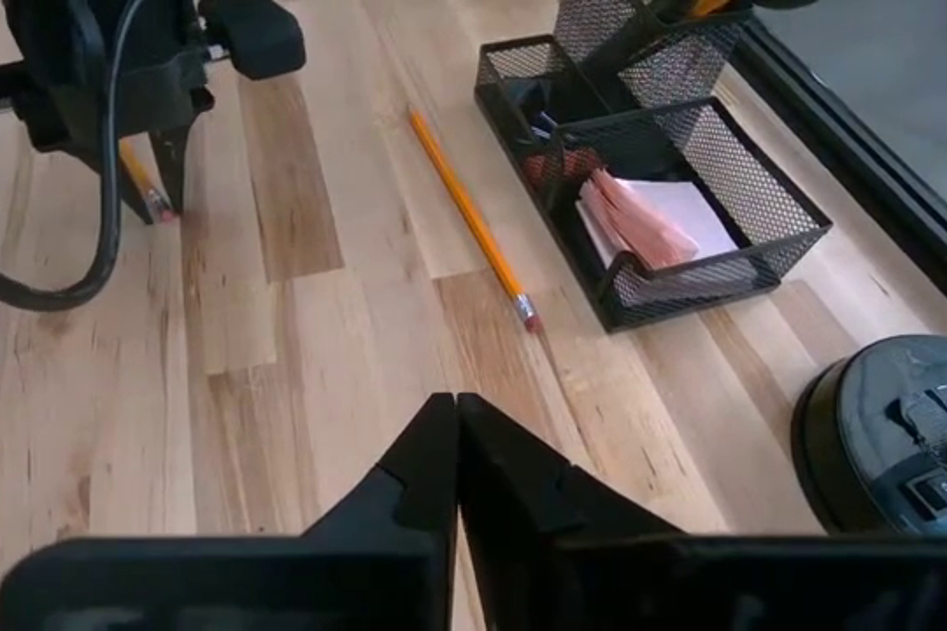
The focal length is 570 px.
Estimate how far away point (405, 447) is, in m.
0.08
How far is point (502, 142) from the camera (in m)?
0.36
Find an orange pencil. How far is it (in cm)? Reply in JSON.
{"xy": [525, 307], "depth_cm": 29.6}
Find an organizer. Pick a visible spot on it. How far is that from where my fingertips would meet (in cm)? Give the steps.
Where the fingertips would meet: at (463, 413), depth ≈ 10.9 cm
Organizer: at (672, 142), depth ≈ 33.9 cm
Forward = object depth − fingertip depth = 33.9 − 10.9 = 23.0 cm
Right of the fingertips ≈ 14.8 cm
Down from the fingertips ≈ -12.3 cm
Total distance = √(forward² + right² + down²) = √(23.0² + 14.8² + (-12.3)²) = 30.0 cm
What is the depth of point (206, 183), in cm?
34.5
